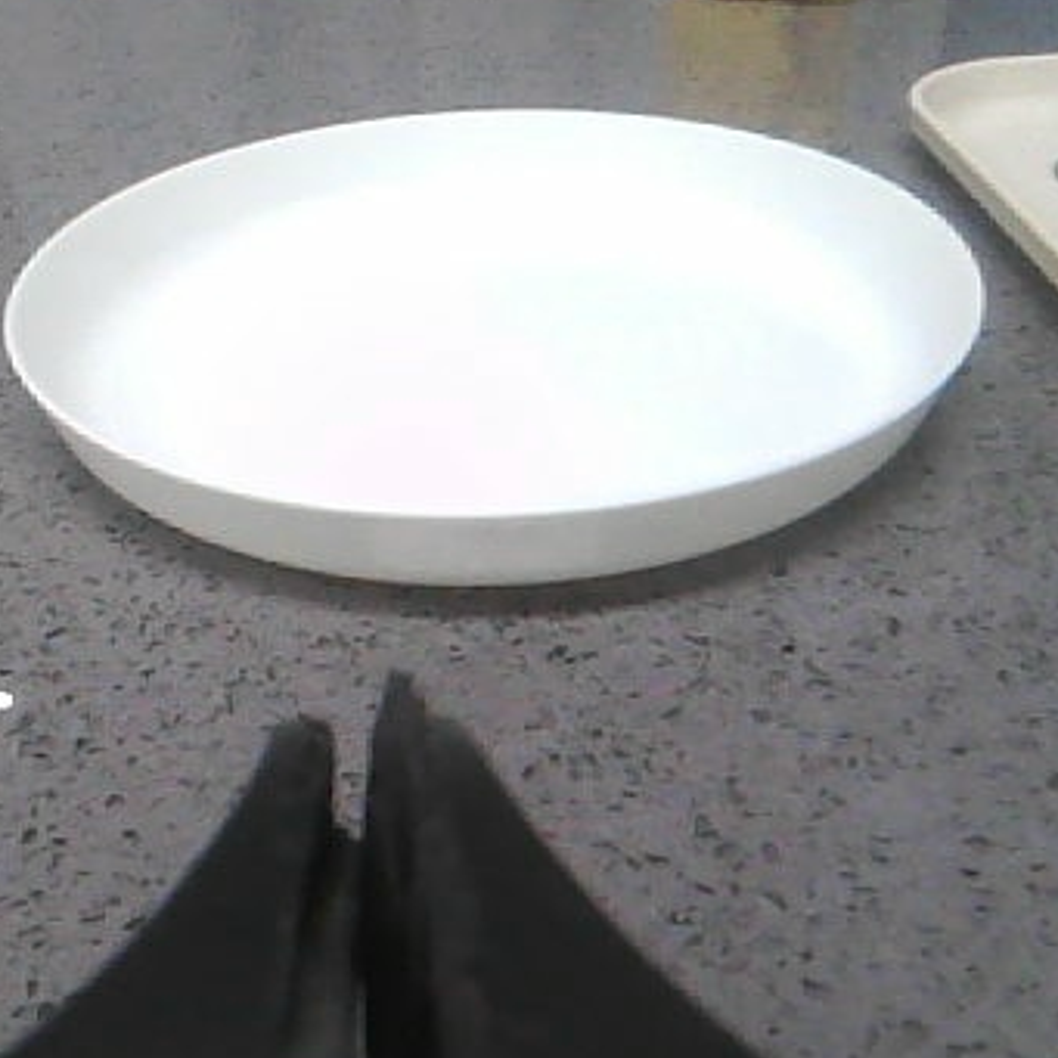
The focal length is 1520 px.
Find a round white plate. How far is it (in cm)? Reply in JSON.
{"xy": [482, 345], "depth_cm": 31.3}
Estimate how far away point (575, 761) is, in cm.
20.3
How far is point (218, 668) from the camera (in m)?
0.225
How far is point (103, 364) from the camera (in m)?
0.304
